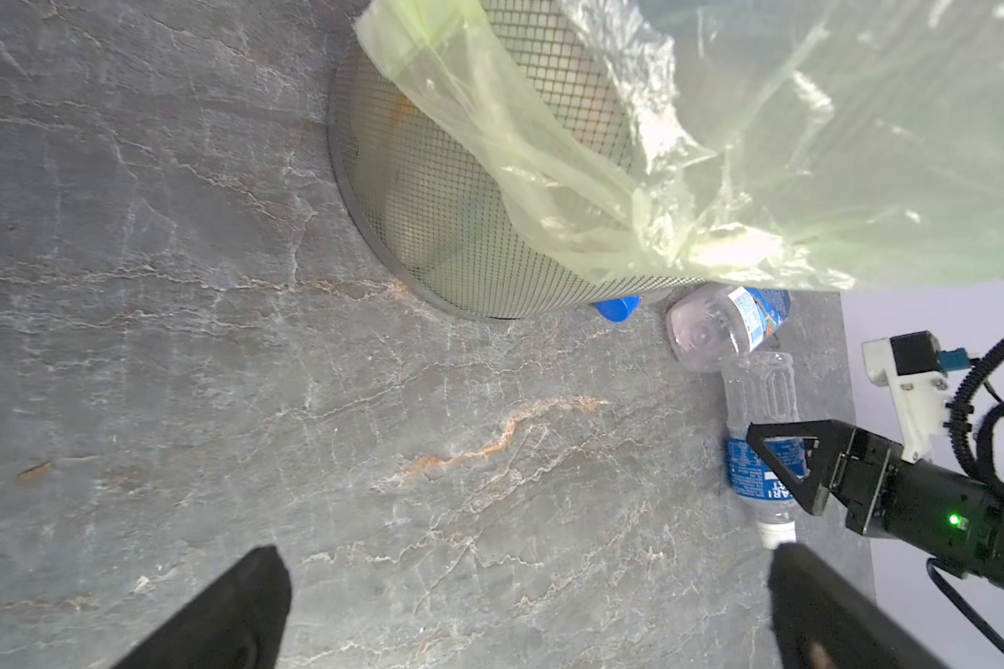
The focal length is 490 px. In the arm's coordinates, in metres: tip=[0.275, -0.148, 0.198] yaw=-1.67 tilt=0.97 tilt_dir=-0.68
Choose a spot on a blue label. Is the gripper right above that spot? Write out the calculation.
Blue label: at (757, 481)
Spot straight below the gripper: (272, 509)
Error right in the picture ≈ 0.397 m
Error up in the picture ≈ 0.000 m
Picture right, in the arm's axes = (cos(yaw), sin(yaw)) = (cos(-1.67), sin(-1.67)) = (-0.099, -0.995)
Picture up, in the arm's axes = (-sin(yaw), cos(yaw)) = (0.995, -0.099)
Move = error right × picture right + error up × picture up = 0.397 × (-0.099, -0.995) + 0.000 × (0.995, -0.099) = (-0.039, -0.395) m
Target = tip + move = (0.275, -0.148) + (-0.039, -0.395) = (0.236, -0.543) m
Length of the move = √((-0.039)² + (-0.395)²) = 0.397 m
Lined up (within 0.02 m)? 0.397 ≥ 0.02, so no
